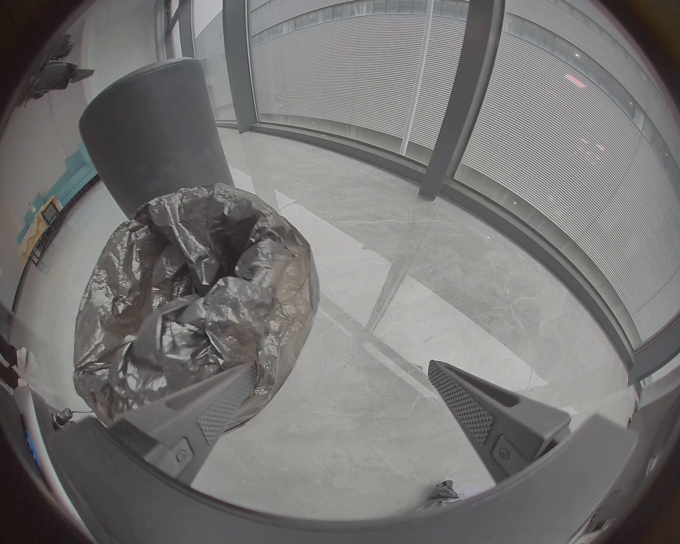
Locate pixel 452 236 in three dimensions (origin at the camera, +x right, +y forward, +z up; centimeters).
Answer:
(33.6, 48.4, 10.3)

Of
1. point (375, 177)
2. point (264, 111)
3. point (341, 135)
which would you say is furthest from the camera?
point (264, 111)

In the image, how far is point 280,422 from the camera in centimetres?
23.3

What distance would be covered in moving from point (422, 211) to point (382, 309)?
14.85 inches

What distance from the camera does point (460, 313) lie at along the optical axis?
343 mm

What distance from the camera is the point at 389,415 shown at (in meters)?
0.241

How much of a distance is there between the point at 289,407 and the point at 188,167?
50.4 cm

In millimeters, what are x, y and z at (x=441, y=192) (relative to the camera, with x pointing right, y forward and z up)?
(395, 622, 303)

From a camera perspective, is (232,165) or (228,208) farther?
(232,165)

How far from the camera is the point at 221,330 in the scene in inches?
3.03

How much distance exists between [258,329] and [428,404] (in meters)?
0.315

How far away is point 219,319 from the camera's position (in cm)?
7.8

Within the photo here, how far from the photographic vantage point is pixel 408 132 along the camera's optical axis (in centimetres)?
61.2

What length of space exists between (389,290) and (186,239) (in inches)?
13.79

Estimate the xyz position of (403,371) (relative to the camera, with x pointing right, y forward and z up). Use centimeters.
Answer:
(11.2, 28.2, -17.4)

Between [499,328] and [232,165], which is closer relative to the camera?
[499,328]

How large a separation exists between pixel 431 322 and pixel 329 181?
22.50 inches

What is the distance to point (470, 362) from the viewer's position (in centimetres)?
28.2

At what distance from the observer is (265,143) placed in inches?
36.86

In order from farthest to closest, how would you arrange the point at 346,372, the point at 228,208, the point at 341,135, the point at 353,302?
the point at 341,135 → the point at 353,302 → the point at 346,372 → the point at 228,208

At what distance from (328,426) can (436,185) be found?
2.358 ft

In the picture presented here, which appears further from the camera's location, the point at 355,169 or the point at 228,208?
the point at 355,169

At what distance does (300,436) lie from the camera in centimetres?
22.2
